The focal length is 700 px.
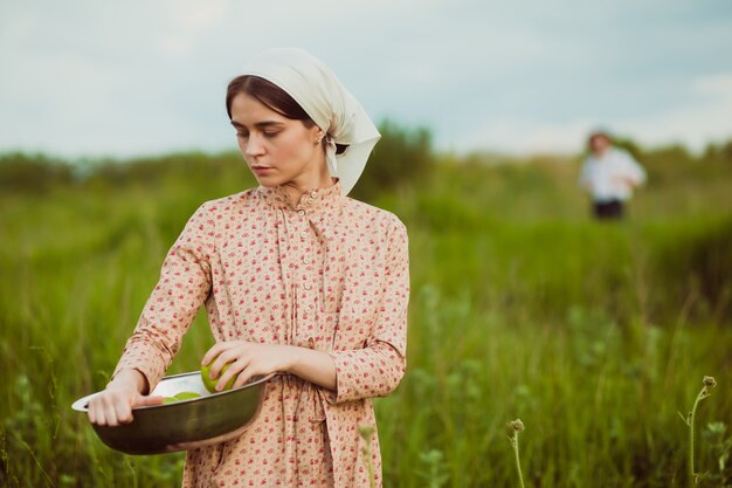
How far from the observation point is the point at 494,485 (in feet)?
9.32

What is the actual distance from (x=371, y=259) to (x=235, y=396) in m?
0.56

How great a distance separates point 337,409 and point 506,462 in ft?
4.73

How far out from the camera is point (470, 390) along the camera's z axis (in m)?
3.36

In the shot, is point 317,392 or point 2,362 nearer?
point 317,392

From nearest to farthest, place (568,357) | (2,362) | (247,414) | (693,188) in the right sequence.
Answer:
(247,414)
(2,362)
(568,357)
(693,188)

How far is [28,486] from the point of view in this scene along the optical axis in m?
2.44

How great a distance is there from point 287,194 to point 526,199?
47.0ft

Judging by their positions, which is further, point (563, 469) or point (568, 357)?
point (568, 357)

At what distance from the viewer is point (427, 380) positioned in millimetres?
3607

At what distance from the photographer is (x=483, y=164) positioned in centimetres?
2061

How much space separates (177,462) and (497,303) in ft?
8.97

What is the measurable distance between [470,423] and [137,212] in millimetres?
6888

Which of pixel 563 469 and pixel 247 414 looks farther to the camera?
pixel 563 469

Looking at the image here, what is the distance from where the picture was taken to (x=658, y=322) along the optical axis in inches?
219

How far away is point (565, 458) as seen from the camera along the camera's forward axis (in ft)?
9.92

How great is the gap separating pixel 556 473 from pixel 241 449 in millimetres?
1785

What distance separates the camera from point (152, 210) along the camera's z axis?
815 cm

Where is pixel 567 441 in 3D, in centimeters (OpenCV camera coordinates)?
(89, 87, 310)

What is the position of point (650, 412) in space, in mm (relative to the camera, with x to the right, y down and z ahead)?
(1318, 780, 3252)

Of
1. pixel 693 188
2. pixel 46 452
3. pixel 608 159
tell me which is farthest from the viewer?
pixel 693 188

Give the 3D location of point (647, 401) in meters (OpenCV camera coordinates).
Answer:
(1.32, 0.74, 3.30)

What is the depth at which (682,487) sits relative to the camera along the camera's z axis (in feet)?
9.09
